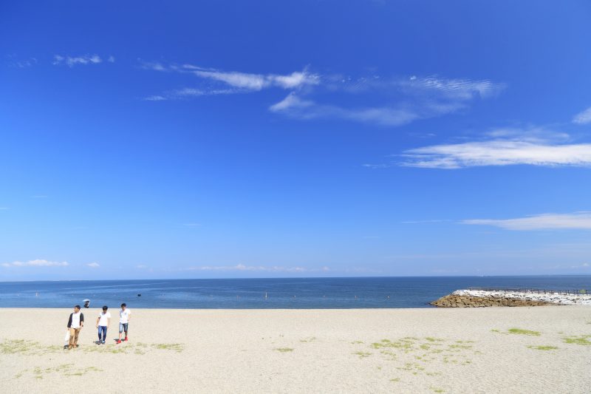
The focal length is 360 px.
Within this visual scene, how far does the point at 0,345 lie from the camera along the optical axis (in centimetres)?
1836

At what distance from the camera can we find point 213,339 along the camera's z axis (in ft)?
67.9

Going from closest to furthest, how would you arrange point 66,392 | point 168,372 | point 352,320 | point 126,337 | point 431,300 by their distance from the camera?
1. point 66,392
2. point 168,372
3. point 126,337
4. point 352,320
5. point 431,300

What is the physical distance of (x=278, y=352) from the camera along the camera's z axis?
16.9 metres

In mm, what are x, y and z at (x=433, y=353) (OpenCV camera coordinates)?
(6227, 7078, 16188)

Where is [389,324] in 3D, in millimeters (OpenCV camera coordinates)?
(7010, 9456, 26656)

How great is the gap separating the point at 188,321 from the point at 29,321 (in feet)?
41.7

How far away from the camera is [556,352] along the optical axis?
16.1m

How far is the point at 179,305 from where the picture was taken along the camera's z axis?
66.6m

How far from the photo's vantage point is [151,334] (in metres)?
22.0

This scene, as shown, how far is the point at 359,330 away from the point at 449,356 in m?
8.49

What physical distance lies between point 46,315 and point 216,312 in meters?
15.8

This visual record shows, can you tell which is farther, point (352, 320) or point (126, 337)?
point (352, 320)

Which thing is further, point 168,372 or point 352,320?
point 352,320

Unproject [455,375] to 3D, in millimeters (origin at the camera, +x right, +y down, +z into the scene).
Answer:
(5658, 6299, 12672)

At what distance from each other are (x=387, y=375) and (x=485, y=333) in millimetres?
12334

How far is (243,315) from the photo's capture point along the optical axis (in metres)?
34.4

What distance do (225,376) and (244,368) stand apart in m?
1.25

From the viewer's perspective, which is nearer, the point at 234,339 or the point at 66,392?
the point at 66,392

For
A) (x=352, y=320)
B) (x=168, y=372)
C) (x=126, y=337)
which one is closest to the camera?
(x=168, y=372)

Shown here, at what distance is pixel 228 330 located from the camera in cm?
2472

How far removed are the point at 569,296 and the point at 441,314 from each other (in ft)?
144

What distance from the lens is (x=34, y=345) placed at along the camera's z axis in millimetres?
18297
